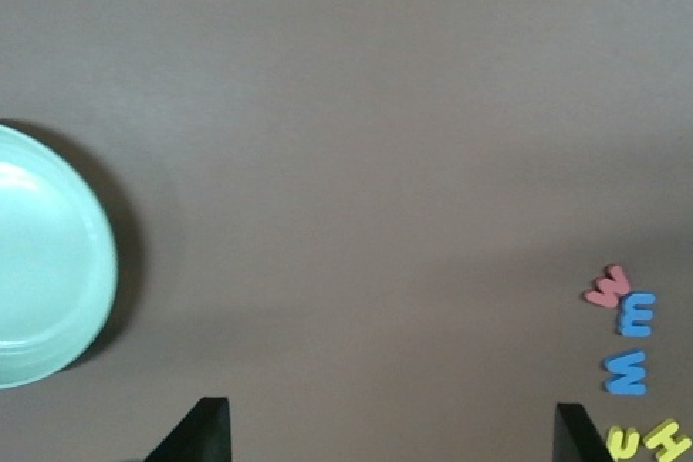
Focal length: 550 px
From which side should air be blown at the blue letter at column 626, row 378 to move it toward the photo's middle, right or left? Right.
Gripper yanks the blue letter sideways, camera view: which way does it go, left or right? Left.
